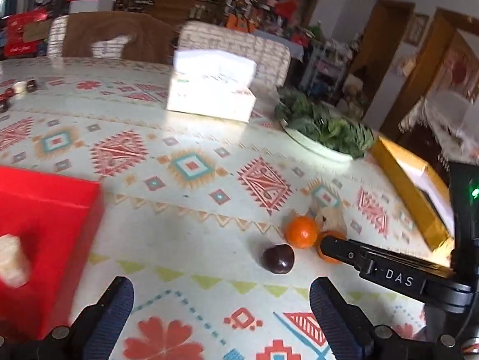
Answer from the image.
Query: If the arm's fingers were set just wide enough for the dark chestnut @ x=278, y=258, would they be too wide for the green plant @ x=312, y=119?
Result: no
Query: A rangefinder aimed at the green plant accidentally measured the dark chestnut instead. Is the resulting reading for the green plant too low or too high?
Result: too low
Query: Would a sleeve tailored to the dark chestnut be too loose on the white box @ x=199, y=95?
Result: no
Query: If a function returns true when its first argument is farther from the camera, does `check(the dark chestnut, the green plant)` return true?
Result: no
